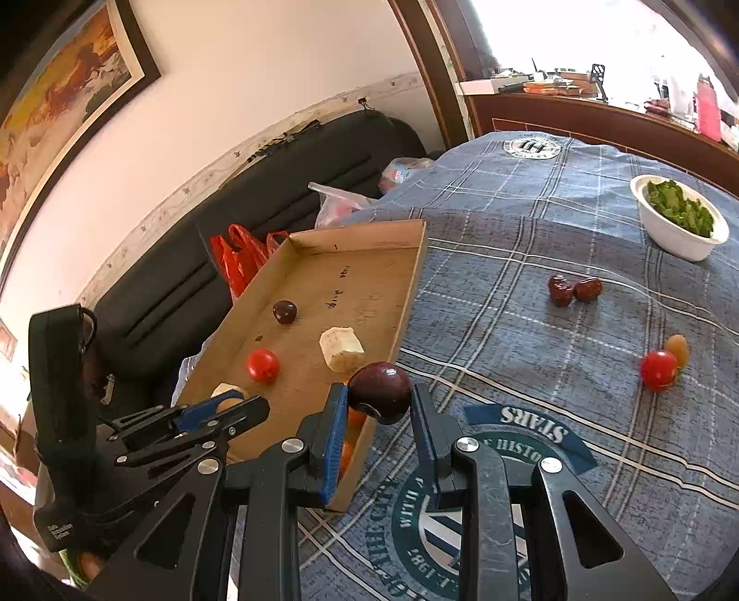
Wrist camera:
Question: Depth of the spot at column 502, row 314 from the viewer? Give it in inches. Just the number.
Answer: 9.1

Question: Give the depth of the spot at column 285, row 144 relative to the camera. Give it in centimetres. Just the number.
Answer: 104.9

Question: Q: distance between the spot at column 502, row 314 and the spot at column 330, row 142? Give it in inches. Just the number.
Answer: 43.8

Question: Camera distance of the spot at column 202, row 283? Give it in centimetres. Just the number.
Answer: 101.2

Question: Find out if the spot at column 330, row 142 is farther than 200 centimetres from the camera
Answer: no

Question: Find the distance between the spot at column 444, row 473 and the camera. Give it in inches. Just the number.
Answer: 2.8

